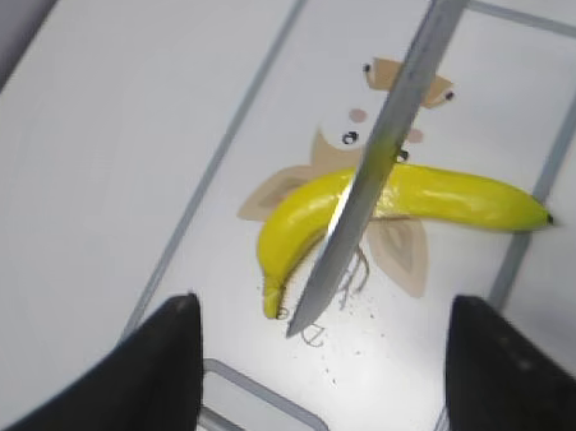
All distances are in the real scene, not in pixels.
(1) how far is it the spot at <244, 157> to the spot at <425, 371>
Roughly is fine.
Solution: Around 8 in.
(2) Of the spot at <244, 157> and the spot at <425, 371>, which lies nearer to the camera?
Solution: The spot at <425, 371>.
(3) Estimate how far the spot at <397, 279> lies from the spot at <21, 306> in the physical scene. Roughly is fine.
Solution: Around 12 in.
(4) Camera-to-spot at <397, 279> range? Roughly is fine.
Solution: Around 16 in.
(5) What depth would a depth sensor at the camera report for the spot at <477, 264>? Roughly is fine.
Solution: Around 15 in.
